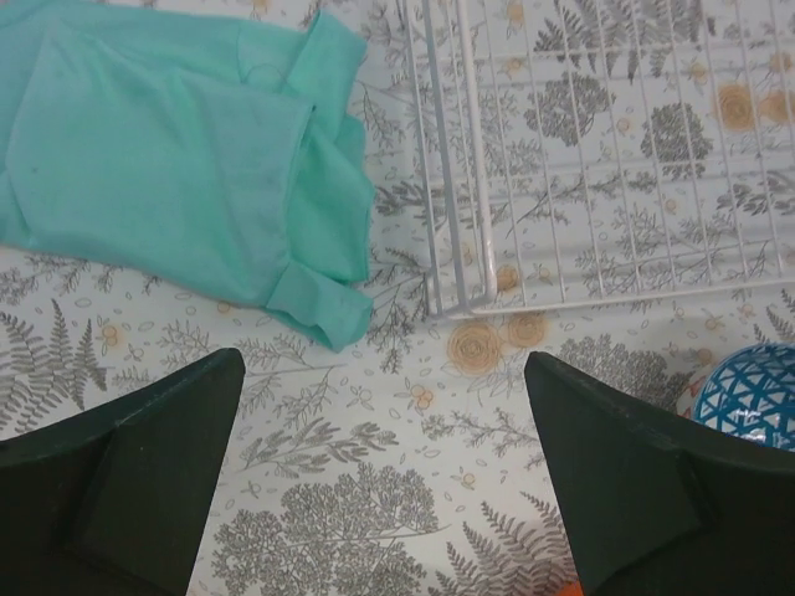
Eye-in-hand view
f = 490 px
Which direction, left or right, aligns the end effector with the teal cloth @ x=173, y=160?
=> Left.
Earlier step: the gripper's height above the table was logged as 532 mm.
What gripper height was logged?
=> The logged gripper height was 532 mm.
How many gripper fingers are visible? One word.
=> Two
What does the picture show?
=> A gripper is above a surface with a plant-patterned covering, which holds a folded teal cloth, a white wire rack and a blue-and-white patterned round object.
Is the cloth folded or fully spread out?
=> The cloth is folded.
